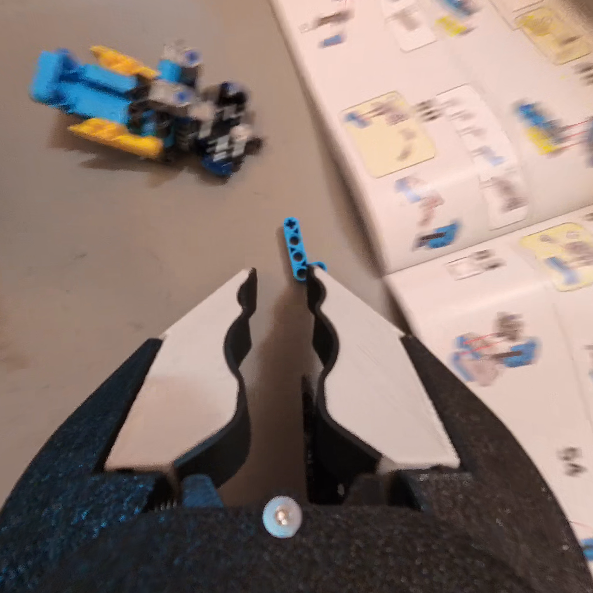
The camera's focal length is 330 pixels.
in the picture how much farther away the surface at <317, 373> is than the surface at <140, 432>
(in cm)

9.1

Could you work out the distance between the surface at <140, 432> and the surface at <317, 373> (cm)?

10.1

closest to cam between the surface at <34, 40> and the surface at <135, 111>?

surface at <135, 111>

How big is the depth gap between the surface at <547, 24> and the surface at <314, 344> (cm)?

4.6

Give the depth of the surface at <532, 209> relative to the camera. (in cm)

15.3

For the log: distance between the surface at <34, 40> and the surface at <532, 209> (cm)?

27.3

